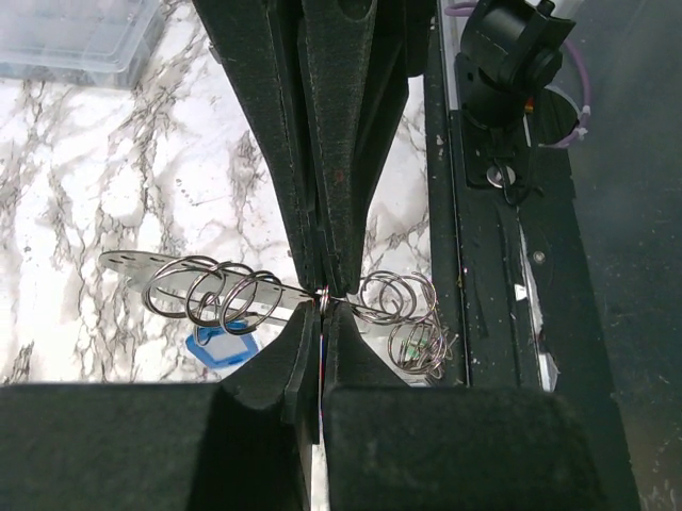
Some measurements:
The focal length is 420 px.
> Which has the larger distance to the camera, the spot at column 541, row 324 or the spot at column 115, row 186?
The spot at column 115, row 186.
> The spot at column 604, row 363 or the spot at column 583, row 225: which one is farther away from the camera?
The spot at column 583, row 225.
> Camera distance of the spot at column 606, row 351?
Approximately 37.3 cm.
